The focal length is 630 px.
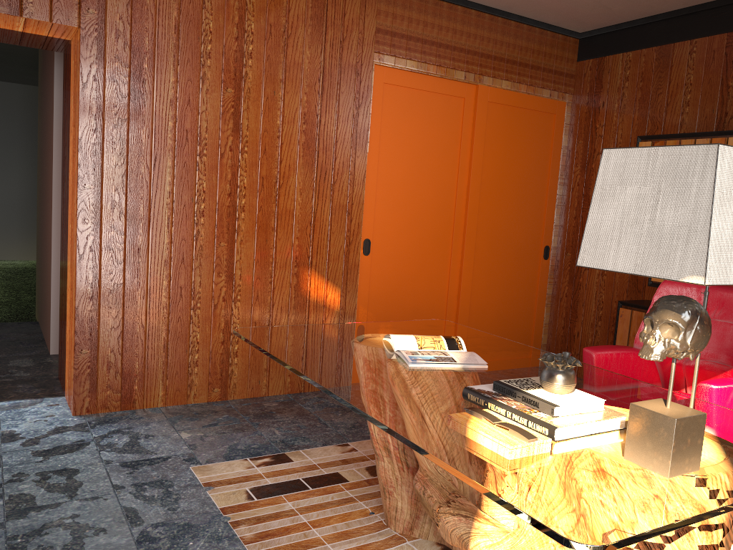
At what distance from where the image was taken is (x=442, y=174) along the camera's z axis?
4368 mm

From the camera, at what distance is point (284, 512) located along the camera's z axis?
8.03 feet

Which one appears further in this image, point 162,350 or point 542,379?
point 162,350

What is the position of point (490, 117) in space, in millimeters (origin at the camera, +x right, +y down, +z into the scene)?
(877, -1109, 4481)

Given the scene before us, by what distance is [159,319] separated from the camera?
11.4ft

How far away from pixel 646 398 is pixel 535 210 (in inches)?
114

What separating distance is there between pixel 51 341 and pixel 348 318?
212cm

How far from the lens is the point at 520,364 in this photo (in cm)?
241

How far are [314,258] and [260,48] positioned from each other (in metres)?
1.25

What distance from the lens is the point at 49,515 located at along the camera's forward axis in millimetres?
2306

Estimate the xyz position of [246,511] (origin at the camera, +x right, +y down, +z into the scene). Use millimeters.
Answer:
(-460, 907, 2433)

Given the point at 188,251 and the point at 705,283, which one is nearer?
the point at 705,283

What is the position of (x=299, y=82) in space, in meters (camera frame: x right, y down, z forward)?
(-0.39, -1.12, 3.69)

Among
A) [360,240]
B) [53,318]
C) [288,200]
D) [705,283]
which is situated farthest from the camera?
[53,318]

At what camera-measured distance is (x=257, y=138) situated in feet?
11.8

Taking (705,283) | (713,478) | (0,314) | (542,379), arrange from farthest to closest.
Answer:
(0,314)
(542,379)
(713,478)
(705,283)

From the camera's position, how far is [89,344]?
10.8 ft

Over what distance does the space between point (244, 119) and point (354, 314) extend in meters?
1.39

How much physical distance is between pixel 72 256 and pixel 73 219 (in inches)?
7.5

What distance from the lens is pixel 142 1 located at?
3206mm

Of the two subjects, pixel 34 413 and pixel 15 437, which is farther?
pixel 34 413

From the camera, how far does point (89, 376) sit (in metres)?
3.31

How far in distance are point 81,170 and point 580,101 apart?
352 centimetres
